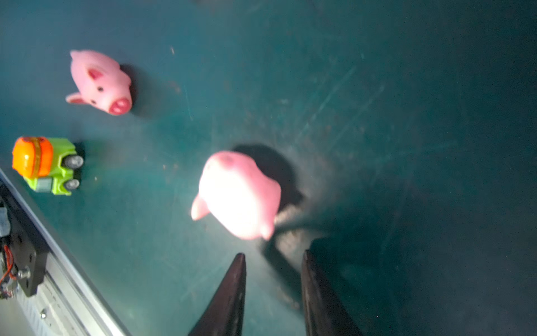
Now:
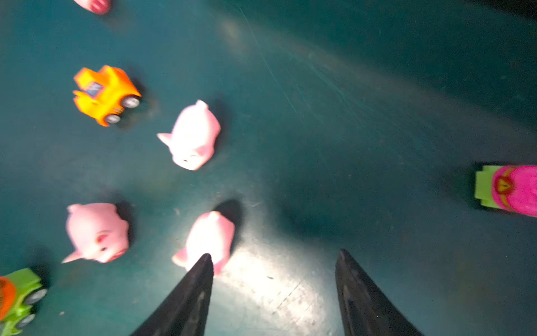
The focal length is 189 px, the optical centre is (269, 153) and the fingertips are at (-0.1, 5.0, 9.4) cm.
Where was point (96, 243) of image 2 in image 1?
[91, 78]
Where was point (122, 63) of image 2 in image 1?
out of view
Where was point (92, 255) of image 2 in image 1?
[90, 94]
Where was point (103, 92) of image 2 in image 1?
out of view
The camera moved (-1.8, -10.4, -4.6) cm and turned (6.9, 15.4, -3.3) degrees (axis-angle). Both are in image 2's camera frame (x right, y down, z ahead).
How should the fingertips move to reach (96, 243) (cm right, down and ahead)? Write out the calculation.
Same point in image 1: (91, 78)
Lens distortion: small
Without the rotation = (91, 78) rotated by (-6.9, -15.4, 3.3) degrees = (-19, 66)
Disparity in y = 66 - 243 = -177 px
Pixels from centre = 66 - 153 = -87 px
Depth = (focal length * move down - pixels from centre * move ahead) / disparity = (189 * (-10.4) - (-87) * (-4.6)) / (-177) = (-1965.6 - 400.2) / (-177) = -2365.8 / (-177) = 13.4 cm
Right of the camera ≈ -12.3 cm
Down from the camera ≈ 6.0 cm
From the fingertips = (right, down, depth) - fingertips = (-12.3, 6.0, 13.4) - (-0.1, 5.0, 9.4) = (-12.2, 1.0, 4.0) cm
Would closing now pinch that exact spot? no
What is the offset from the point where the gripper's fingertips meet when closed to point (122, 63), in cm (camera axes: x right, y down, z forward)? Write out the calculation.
Same point in image 1: out of view, so can't triangulate
Estimated depth ≈ 18.5 cm
Right of the camera ≈ -14.6 cm
Down from the camera ≈ -8.3 cm
From the fingertips = (right, down, depth) - fingertips = (-14.6, -8.3, 18.5) - (-0.1, 5.0, 9.4) = (-14.5, -13.3, 9.1) cm
Would closing now pinch that exact spot? no
